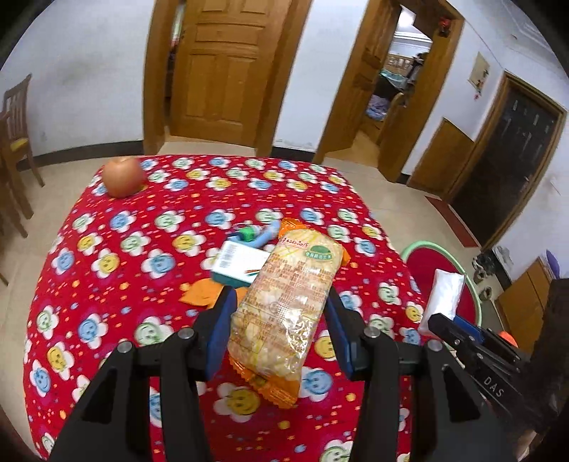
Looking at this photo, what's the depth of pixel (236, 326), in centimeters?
The depth is 10.2 cm.

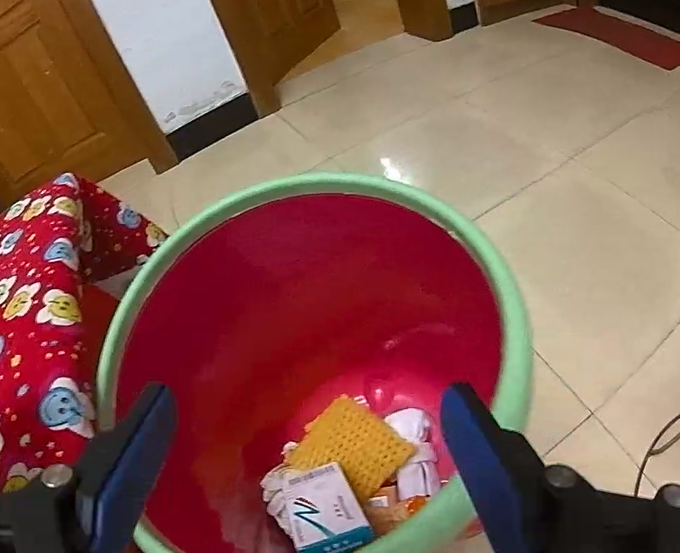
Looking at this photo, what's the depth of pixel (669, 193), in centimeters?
The depth is 86.6 cm.

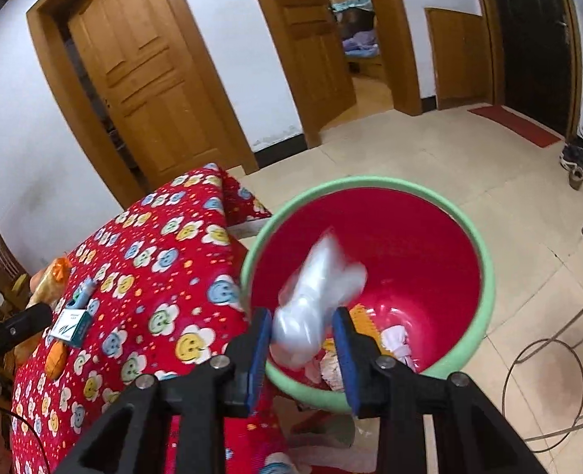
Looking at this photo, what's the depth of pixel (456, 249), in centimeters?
The depth is 22.2 cm.

